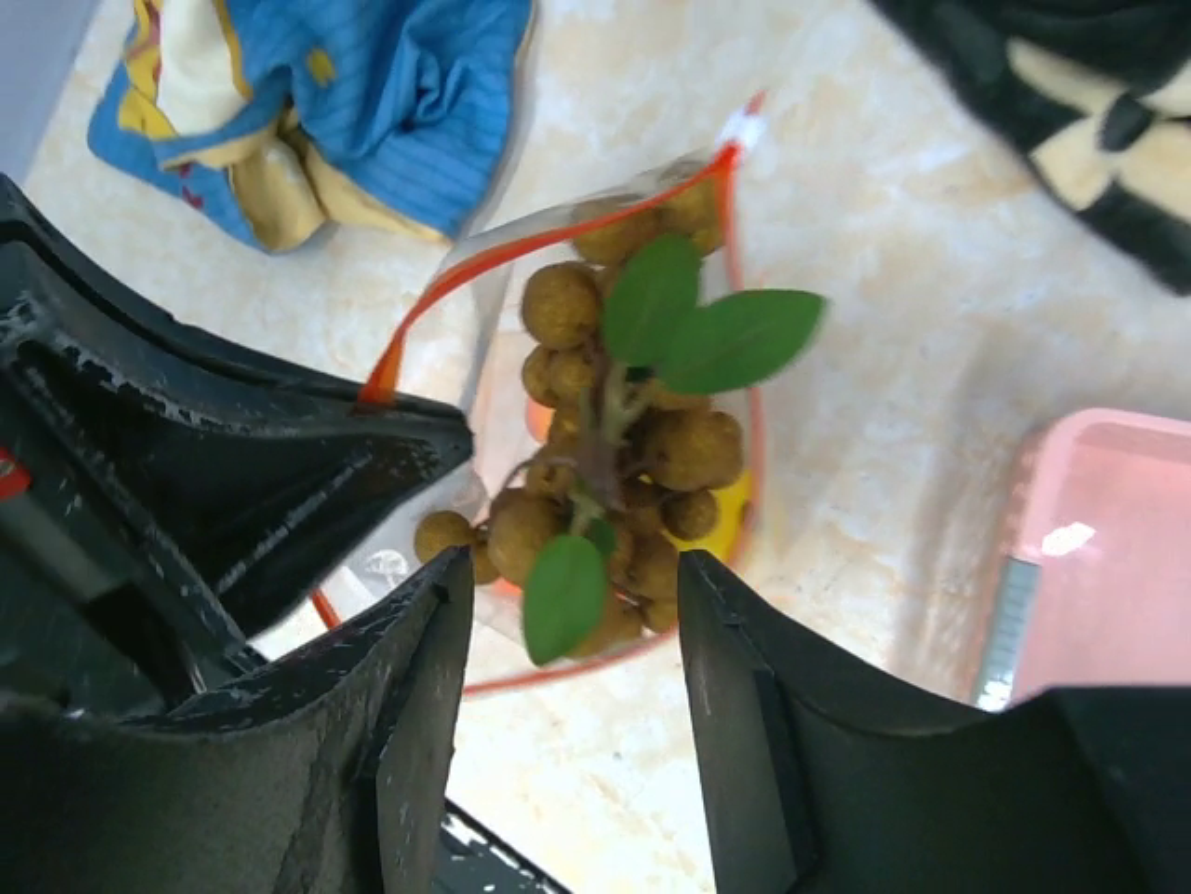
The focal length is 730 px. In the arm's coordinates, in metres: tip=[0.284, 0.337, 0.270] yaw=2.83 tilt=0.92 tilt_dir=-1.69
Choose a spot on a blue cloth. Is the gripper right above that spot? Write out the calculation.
Blue cloth: at (412, 116)
Spot straight below the gripper: (648, 521)
Error right in the picture: about -0.159 m
Error up in the picture: about 0.218 m
Picture right, in the arm's axes = (cos(yaw), sin(yaw)) = (cos(2.83), sin(2.83)) = (-0.952, 0.307)
Picture up, in the arm's axes = (-sin(yaw), cos(yaw)) = (-0.307, -0.952)
Move = error right * picture right + error up * picture up = -0.159 * (-0.952, 0.307) + 0.218 * (-0.307, -0.952) = (0.084, -0.256) m
Target = tip + move = (0.284, 0.337) + (0.084, -0.256) = (0.368, 0.081) m
Distance to move = sqrt(0.084^2 + (-0.256)^2) = 0.269 m
Lined up (within 0.02 m)? 0.269 >= 0.02, so no
